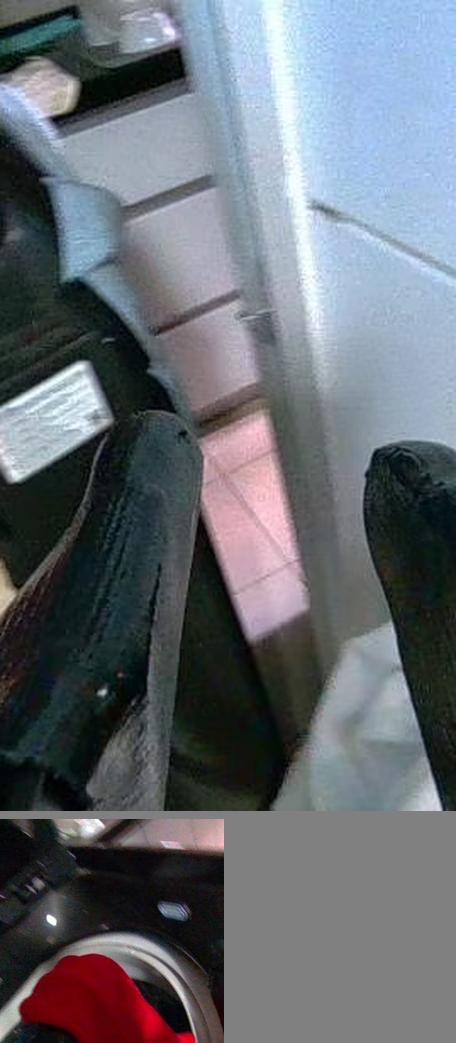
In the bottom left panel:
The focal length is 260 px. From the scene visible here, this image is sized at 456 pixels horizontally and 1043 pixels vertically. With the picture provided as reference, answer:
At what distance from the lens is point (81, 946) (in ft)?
1.43

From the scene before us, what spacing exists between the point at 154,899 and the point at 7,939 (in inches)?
9.00

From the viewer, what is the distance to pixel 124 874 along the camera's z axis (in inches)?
13.59

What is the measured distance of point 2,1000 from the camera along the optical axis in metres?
0.45

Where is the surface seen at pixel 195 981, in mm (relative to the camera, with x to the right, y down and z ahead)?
(106, 64, 321)

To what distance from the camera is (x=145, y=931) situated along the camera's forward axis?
353 mm

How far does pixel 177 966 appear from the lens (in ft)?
1.12

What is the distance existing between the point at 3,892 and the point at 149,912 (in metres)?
0.20

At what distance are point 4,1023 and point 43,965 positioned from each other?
0.12 meters

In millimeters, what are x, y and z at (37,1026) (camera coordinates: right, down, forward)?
(-19, 24, 66)

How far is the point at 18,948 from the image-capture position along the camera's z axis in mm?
422

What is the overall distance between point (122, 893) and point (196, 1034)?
0.659 ft

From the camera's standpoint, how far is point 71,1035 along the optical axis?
6.8 centimetres

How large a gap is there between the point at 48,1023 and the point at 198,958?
10.31 inches

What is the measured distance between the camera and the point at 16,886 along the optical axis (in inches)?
14.65

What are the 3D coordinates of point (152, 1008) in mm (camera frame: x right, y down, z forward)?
(21, 40, 130)

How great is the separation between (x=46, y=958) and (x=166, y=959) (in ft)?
0.69

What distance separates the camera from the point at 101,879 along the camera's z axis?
376 mm
